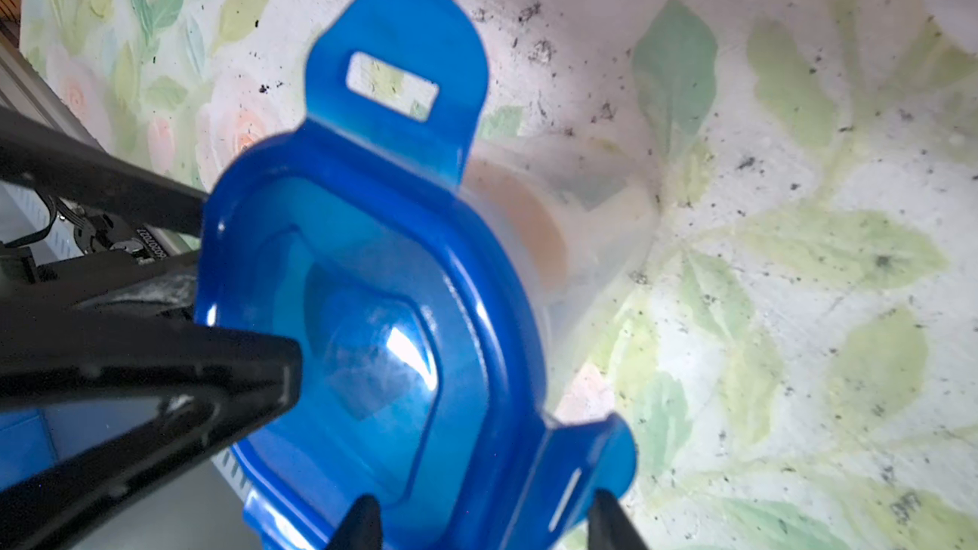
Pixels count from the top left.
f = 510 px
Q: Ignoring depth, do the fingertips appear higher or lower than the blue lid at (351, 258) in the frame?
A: lower
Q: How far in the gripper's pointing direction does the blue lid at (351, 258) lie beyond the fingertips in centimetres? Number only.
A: 2.5
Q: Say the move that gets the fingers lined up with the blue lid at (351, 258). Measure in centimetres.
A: left 2.7 and up 3.6
